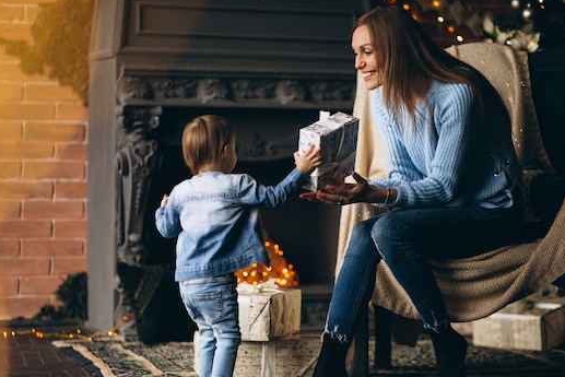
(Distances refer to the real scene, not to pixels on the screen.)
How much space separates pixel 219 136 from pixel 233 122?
1.45m

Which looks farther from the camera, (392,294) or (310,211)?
(310,211)

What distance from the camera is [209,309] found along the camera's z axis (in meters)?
3.08

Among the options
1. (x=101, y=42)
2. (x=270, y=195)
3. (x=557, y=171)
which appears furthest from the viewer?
(x=101, y=42)

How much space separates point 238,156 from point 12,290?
49.5 inches

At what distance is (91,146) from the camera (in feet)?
15.9

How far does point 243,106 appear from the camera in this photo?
4.48 m

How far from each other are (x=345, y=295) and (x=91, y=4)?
2423 mm

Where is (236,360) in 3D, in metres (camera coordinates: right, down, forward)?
(-0.15, 0.54, 3.37)

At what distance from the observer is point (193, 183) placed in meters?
3.13

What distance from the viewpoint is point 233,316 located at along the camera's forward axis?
3.09 meters

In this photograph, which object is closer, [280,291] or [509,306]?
[280,291]

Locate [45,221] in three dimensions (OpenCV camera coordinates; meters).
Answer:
(-1.09, 0.15, 4.91)

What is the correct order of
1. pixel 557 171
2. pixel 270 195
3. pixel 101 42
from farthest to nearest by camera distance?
pixel 101 42
pixel 557 171
pixel 270 195

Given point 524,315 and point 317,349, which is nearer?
point 317,349

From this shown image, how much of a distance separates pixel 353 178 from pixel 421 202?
247 mm

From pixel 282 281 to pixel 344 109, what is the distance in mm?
803

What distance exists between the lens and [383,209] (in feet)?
11.0

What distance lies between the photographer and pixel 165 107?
14.5 ft

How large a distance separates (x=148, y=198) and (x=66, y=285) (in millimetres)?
748

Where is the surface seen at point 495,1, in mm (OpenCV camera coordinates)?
(1039, -911, 5223)

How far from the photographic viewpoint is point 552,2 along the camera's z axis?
14.5ft

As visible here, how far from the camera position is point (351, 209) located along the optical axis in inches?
132
